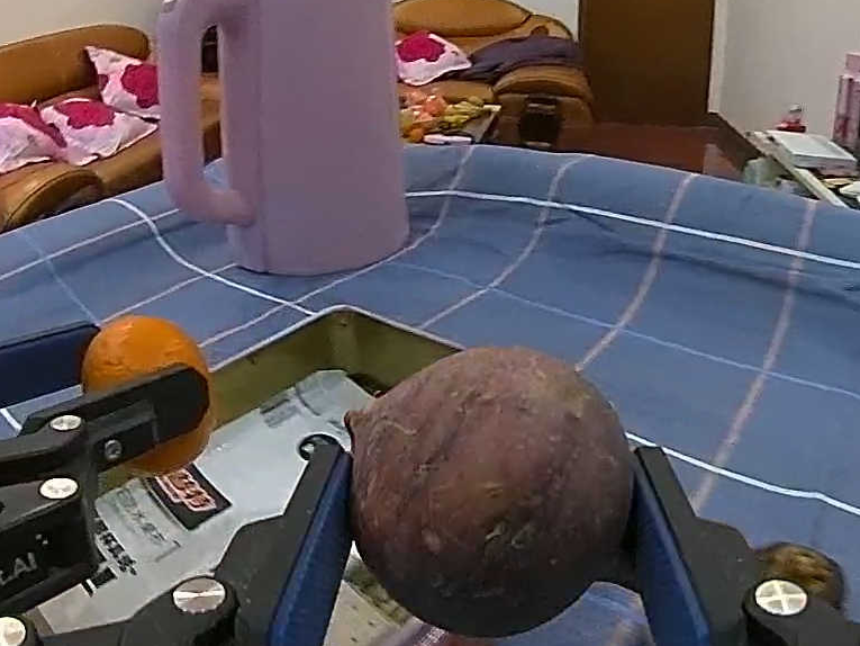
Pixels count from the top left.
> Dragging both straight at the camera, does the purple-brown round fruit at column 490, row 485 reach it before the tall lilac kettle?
Yes.
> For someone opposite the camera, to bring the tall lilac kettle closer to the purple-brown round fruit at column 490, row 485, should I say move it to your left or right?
Left.
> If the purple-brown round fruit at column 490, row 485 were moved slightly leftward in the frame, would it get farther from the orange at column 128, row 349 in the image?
No.
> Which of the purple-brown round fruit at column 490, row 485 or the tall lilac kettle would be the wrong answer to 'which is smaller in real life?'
The tall lilac kettle.
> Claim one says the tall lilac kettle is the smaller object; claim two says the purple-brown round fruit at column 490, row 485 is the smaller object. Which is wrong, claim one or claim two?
Claim one.
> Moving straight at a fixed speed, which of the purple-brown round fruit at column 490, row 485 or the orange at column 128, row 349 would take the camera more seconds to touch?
The orange.
